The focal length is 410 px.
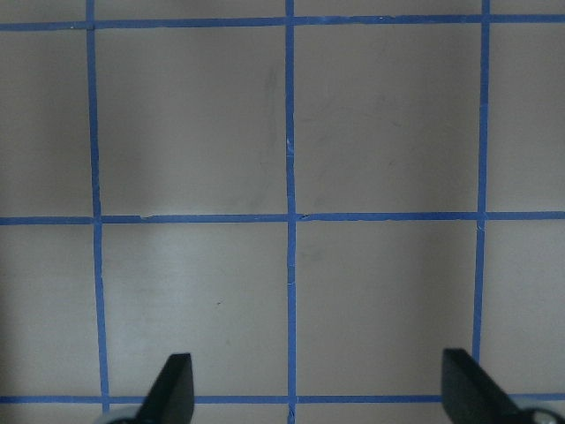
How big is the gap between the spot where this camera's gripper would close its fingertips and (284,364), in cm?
38.8

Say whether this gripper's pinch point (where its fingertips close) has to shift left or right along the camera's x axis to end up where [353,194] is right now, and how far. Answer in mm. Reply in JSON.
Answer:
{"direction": "right", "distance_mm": 74}

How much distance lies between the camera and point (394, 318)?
519mm

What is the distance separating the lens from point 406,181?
1.660 feet

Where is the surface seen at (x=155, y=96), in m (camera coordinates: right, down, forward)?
(-0.156, -0.143, 0.501)

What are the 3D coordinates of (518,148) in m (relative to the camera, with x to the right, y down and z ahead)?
(0.288, -0.079, 0.502)

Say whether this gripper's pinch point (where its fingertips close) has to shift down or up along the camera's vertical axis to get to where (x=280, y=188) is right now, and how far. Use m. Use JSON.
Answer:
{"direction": "up", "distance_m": 0.089}

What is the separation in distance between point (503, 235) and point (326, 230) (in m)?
0.221

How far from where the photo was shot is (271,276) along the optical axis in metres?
0.516

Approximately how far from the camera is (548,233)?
1.670 ft

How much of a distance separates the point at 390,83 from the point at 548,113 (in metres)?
0.197

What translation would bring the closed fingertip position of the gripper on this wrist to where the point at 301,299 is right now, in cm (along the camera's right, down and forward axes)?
(1.0, 5.0, 35.7)

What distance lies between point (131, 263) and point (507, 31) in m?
0.541

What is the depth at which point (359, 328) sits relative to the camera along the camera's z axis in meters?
0.520

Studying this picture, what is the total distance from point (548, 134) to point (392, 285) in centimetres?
26.6

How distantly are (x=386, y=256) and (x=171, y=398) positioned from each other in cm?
42.5

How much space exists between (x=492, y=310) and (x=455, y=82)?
28.7cm

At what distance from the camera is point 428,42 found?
49.4 cm

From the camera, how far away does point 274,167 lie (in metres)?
0.506

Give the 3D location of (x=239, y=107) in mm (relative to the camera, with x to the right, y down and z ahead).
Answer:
(-54, -130, 501)

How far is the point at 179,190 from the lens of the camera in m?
0.509

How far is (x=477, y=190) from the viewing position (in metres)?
0.506
